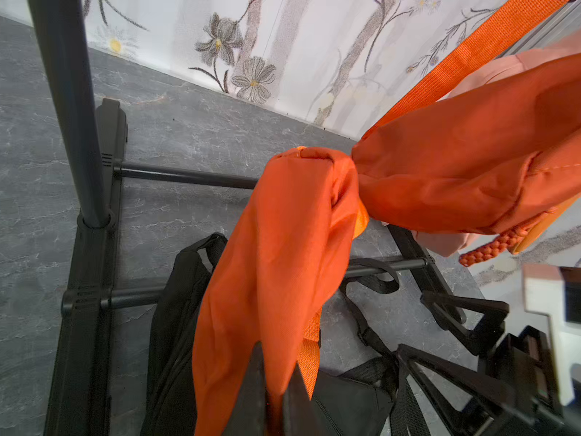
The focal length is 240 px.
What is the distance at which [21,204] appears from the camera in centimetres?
23.4

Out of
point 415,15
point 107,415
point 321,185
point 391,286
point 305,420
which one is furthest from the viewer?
point 415,15

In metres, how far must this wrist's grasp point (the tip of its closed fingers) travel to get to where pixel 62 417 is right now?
0.184

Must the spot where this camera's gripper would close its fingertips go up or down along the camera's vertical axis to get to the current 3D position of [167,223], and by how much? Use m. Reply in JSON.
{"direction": "up", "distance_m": 0.043}

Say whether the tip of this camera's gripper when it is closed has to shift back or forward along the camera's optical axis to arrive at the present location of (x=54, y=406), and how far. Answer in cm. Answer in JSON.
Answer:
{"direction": "forward", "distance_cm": 6.8}

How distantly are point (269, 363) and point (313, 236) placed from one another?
0.043 meters

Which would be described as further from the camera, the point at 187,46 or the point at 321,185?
the point at 187,46

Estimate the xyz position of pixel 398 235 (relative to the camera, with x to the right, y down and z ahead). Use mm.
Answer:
(229, 35, 541)

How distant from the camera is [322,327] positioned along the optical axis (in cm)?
35.0

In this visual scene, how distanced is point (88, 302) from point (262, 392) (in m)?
0.208

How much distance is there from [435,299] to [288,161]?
282 millimetres

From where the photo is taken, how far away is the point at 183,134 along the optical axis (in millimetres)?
396

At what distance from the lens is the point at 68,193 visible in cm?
26.2

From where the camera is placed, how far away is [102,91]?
35.5 cm

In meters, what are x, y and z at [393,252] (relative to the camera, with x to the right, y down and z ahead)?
(0.212, 0.067, 0.525)

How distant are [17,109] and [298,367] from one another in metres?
0.430

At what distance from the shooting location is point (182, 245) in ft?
0.987

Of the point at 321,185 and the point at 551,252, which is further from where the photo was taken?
the point at 551,252

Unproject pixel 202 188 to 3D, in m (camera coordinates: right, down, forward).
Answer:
(-0.134, -0.042, 0.361)

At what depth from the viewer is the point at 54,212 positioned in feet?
0.807

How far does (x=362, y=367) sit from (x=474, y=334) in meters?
0.141

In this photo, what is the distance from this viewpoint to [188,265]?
9.15 inches

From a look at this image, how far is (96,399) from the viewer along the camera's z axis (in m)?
0.176

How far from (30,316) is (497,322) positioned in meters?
0.448

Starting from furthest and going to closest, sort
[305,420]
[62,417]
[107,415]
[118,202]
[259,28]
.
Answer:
[259,28] → [118,202] → [107,415] → [62,417] → [305,420]

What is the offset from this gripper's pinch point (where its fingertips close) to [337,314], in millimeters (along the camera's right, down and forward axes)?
(76, 87, 278)

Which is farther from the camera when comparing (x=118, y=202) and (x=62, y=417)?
(x=118, y=202)
